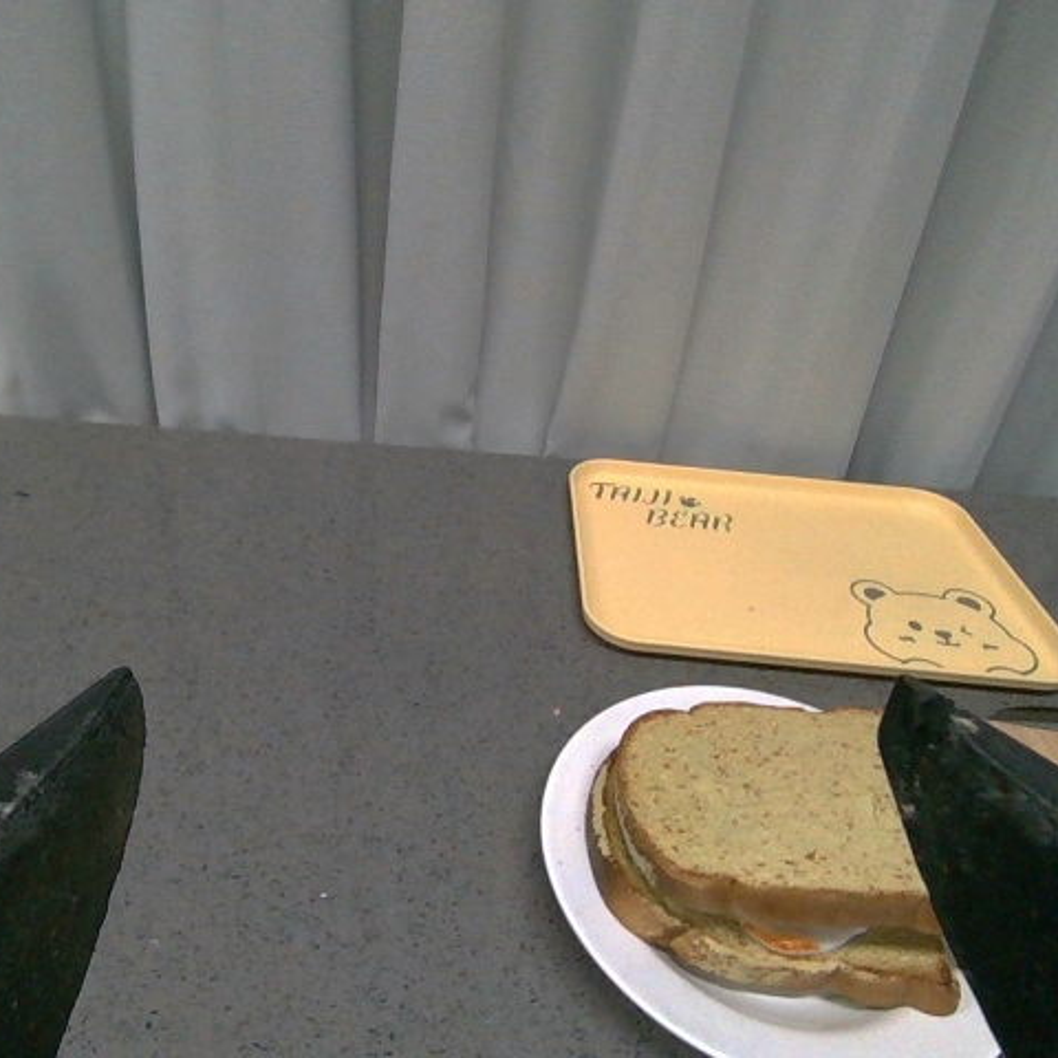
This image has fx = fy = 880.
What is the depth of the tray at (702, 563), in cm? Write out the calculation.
True size ≈ 31.4 cm
Edges: (578, 550), (1032, 595)
Size in pixels = √((1032 − 578)² + (595 − 550)²) = 456 px
Depth = focal length × true size / size in pixels = 880 × 31.4 / 456 = 60.6 cm
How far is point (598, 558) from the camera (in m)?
0.622
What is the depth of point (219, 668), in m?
0.506
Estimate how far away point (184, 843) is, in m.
0.405
